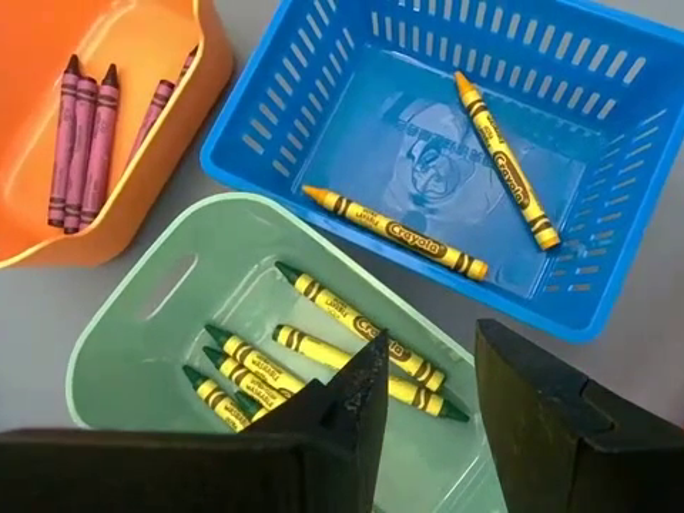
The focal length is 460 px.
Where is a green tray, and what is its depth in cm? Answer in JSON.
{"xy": [204, 278], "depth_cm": 19.2}
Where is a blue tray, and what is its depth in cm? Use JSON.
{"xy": [342, 120], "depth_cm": 22.3}
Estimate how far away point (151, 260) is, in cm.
16.4
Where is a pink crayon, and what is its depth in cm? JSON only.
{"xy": [70, 76], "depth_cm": 23.3}
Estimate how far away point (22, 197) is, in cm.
23.3
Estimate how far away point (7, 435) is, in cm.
3.4
